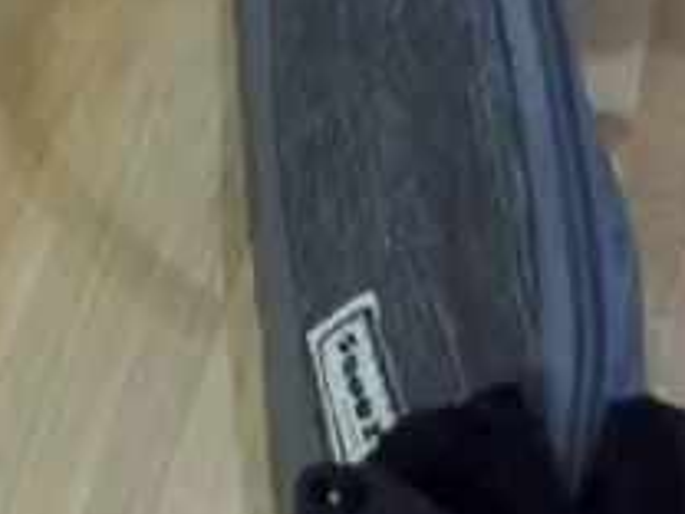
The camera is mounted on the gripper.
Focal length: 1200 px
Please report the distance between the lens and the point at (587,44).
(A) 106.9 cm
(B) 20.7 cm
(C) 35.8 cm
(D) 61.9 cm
(C) 35.8 cm
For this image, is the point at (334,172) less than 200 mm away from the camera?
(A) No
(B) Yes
(A) No
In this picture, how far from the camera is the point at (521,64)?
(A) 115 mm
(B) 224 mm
(B) 224 mm
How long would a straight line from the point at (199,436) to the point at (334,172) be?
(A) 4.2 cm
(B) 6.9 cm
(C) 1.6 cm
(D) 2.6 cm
(B) 6.9 cm
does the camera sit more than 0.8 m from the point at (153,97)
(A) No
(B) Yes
(A) No
